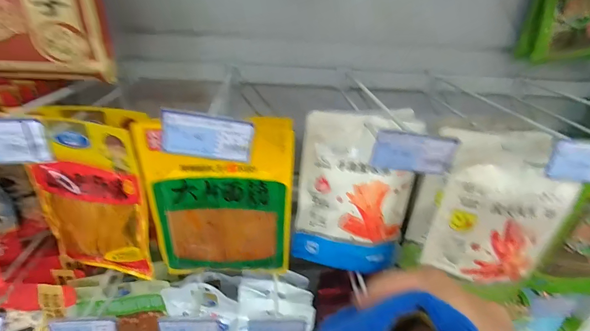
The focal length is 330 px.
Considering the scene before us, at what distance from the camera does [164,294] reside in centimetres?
58.3

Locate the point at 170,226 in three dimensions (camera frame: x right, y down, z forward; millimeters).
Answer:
(-177, 87, 471)

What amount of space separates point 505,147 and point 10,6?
0.611 meters

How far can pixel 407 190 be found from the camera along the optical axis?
504 mm

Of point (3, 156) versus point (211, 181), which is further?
point (211, 181)

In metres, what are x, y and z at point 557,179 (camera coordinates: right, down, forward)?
(0.275, 0.015, 0.346)

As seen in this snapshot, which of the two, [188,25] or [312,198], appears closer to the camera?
[312,198]

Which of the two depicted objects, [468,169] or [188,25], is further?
[188,25]

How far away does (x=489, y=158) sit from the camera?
0.410m

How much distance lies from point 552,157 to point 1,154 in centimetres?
52.5

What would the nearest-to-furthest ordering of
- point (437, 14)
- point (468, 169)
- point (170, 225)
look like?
1. point (468, 169)
2. point (170, 225)
3. point (437, 14)

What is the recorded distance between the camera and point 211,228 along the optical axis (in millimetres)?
467

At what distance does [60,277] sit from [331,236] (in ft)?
1.513

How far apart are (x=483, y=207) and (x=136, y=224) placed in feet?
1.575

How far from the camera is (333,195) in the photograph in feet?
1.621

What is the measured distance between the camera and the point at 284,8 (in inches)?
23.70

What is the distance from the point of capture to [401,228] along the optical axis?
0.529 metres

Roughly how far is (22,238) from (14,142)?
0.359 m

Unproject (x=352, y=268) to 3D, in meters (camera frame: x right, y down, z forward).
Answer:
(0.095, 0.171, 0.547)

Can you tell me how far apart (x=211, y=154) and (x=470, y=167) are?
12.34 inches

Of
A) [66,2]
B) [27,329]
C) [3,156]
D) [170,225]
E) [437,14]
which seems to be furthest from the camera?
[437,14]

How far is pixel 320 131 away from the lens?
1.547 ft

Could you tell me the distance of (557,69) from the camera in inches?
31.61
